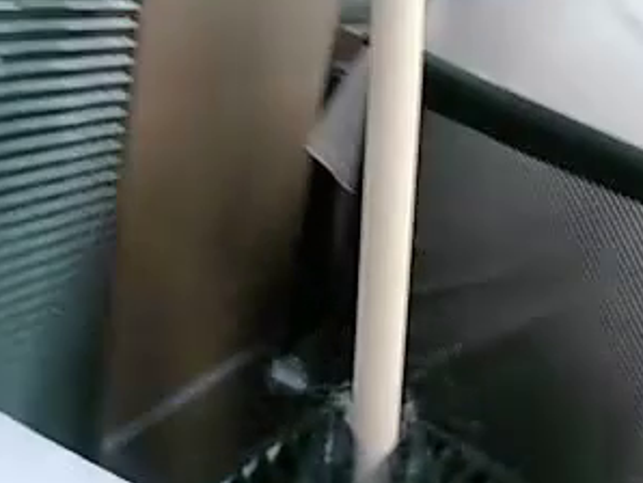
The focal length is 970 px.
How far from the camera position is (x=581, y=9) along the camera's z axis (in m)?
0.740

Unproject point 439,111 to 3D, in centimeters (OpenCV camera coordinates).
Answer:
(8.0, -8.9, 66.1)

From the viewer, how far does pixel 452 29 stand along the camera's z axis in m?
0.781

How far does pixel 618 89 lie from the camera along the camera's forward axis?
72.1cm

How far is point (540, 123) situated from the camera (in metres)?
0.620

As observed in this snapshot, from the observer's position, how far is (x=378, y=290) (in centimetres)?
12.7

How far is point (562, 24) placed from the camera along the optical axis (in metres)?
0.739

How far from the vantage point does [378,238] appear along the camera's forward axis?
0.126 metres

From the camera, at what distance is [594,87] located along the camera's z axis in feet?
2.377

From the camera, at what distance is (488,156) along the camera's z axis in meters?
0.658
